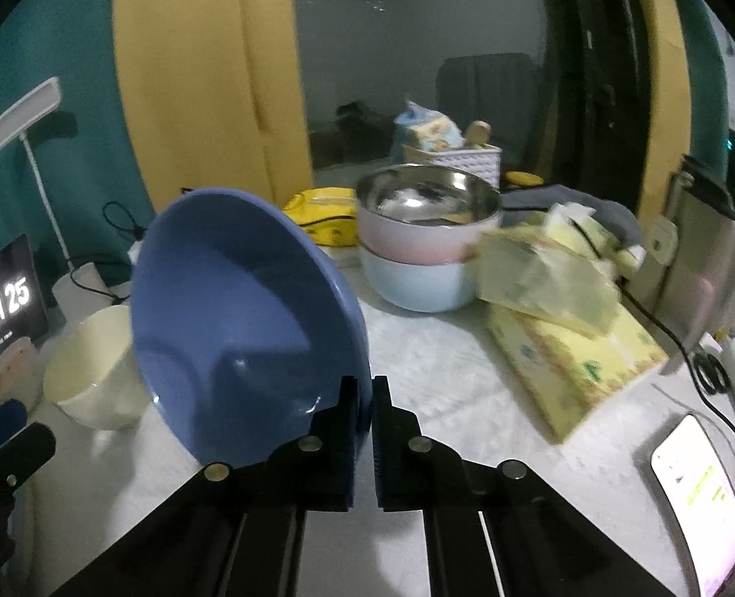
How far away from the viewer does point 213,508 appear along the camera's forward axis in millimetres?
51

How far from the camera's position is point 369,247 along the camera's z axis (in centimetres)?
22.9

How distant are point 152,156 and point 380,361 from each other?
0.358m

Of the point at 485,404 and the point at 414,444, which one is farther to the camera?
the point at 485,404

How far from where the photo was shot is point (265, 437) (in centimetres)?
16.2

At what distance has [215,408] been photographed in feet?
0.558

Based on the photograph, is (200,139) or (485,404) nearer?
(485,404)

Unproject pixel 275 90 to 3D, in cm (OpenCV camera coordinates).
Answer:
(-10.5, -24.2, 28.1)

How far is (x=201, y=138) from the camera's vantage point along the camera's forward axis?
0.938 ft

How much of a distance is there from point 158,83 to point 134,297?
0.276 m

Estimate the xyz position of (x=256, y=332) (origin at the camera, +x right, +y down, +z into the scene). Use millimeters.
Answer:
(-69, 21, 179)

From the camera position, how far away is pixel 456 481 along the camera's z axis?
6.1 cm

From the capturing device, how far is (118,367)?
16.0cm

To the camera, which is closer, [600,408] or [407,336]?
[600,408]

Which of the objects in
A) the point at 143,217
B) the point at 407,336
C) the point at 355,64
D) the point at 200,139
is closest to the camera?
the point at 407,336

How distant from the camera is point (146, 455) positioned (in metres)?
0.163

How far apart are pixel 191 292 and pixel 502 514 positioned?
187mm

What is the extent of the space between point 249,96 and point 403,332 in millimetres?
309

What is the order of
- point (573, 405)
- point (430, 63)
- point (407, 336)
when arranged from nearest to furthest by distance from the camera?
point (573, 405) → point (407, 336) → point (430, 63)

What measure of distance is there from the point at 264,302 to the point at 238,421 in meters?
0.077

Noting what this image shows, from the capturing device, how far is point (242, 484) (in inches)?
2.50

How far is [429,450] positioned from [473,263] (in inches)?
6.28

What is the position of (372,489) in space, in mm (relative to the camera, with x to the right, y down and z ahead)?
(3, 109, 149)
